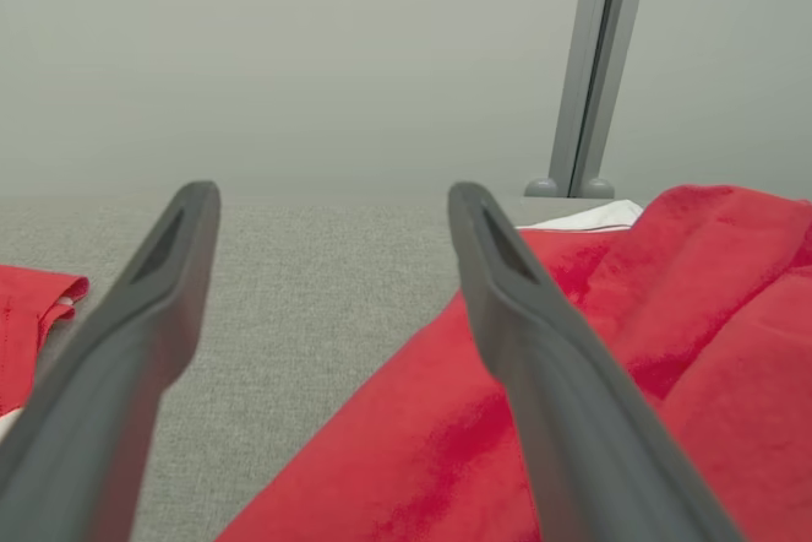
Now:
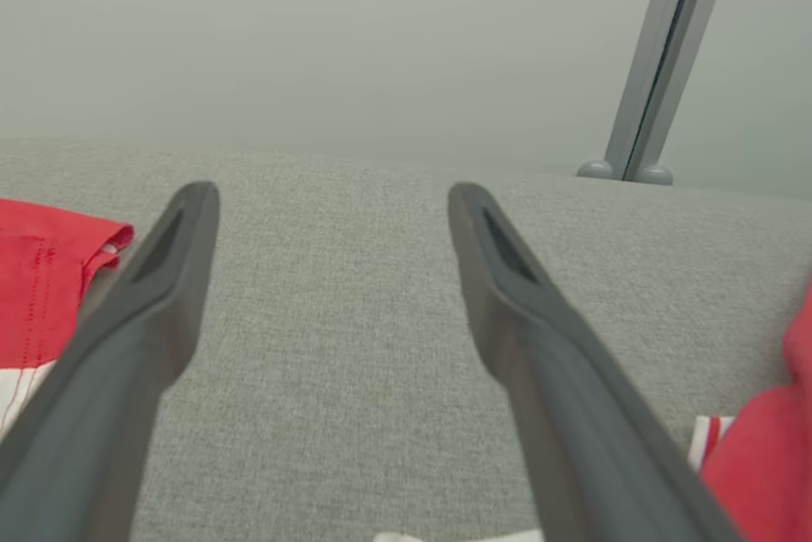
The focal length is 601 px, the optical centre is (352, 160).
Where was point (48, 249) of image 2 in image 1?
[5, 306]
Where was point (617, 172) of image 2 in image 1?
[562, 189]
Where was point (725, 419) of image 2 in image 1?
hidden
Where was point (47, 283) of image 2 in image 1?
[5, 338]
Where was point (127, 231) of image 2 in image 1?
[82, 282]
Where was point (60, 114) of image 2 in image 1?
[19, 171]
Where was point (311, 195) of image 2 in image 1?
[259, 234]
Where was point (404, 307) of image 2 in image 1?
[344, 333]
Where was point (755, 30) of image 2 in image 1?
[674, 46]
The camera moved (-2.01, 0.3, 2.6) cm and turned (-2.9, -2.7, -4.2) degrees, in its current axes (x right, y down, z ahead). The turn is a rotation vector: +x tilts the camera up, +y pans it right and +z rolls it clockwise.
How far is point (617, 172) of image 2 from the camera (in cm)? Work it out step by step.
Same point in image 1: (562, 189)
Lens distortion: small
Corrected for the turn = (562, 189) rotated by (2.9, 2.7, 4.2) degrees = (592, 175)
Parallax in x = 592 - 617 = -25 px
Pixels from centre = 592 - 352 = 240 px
Depth = (focal length * move right - pixels from centre * move ahead) / parallax = (601 * (-2.01) - 240 * 2.6) / (-25) = (-1208.01 - 624) / (-25) = -1832.01 / (-25) = 73.3 cm
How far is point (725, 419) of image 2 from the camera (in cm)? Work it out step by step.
Same point in image 1: hidden, so can't triangulate
Estimated depth ≈ 22.3 cm
